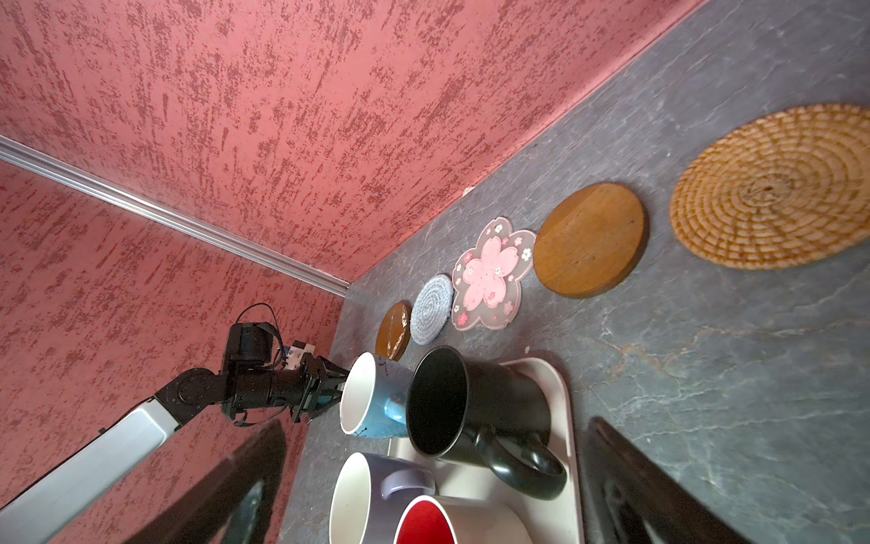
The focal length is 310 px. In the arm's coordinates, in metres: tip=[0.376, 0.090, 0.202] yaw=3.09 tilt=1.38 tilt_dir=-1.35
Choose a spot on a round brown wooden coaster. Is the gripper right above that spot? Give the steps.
Round brown wooden coaster: at (593, 235)
Going straight down, the gripper lands at: (697, 510)
Error right in the picture: about 0.025 m (as if seen from straight overhead; perspective puts the point's pixel left of the landing spot)
Error up in the picture: about 0.190 m
Picture right, in the arm's axes = (cos(yaw), sin(yaw)) = (cos(3.09), sin(3.09)) = (-0.999, 0.052)
Picture up, in the arm's axes = (-sin(yaw), cos(yaw)) = (-0.052, -0.999)
Move = error right * picture right + error up * picture up = 0.025 * (-0.999, 0.052) + 0.190 * (-0.052, -0.999) = (-0.035, -0.189) m
New position = tip + move = (0.376, 0.090) + (-0.035, -0.189) = (0.341, -0.099) m
Distance to move = sqrt((-0.035)^2 + (-0.189)^2) = 0.192 m
Lined up (within 0.02 m)? 0.192 >= 0.02, so no
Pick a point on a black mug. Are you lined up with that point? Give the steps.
Black mug: at (476, 409)
Going straight down, the gripper lands at: (697, 510)
Error right in the picture: about -0.075 m
Error up in the picture: about 0.053 m
Picture right, in the arm's axes = (cos(yaw), sin(yaw)) = (cos(3.09), sin(3.09)) = (-0.999, 0.052)
Picture up, in the arm's axes = (-sin(yaw), cos(yaw)) = (-0.052, -0.999)
Move = error right * picture right + error up * picture up = -0.075 * (-0.999, 0.052) + 0.053 * (-0.052, -0.999) = (0.072, -0.057) m
New position = tip + move = (0.376, 0.090) + (0.072, -0.057) = (0.448, 0.033) m
Distance to move = sqrt(0.072^2 + (-0.057)^2) = 0.092 m
Lined up (within 0.02 m)? 0.092 >= 0.02, so no
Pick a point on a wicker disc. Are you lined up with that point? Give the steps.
Wicker disc: at (771, 197)
Going straight down, the gripper lands at: (697, 510)
Error right in the picture: about 0.124 m
Error up in the picture: about 0.138 m
Picture right, in the arm's axes = (cos(yaw), sin(yaw)) = (cos(3.09), sin(3.09)) = (-0.999, 0.052)
Picture up, in the arm's axes = (-sin(yaw), cos(yaw)) = (-0.052, -0.999)
Move = error right * picture right + error up * picture up = 0.124 * (-0.999, 0.052) + 0.138 * (-0.052, -0.999) = (-0.131, -0.131) m
New position = tip + move = (0.376, 0.090) + (-0.131, -0.131) = (0.245, -0.041) m
Distance to move = sqrt((-0.131)^2 + (-0.131)^2) = 0.185 m
Lined up (within 0.02 m)? 0.185 >= 0.02, so no
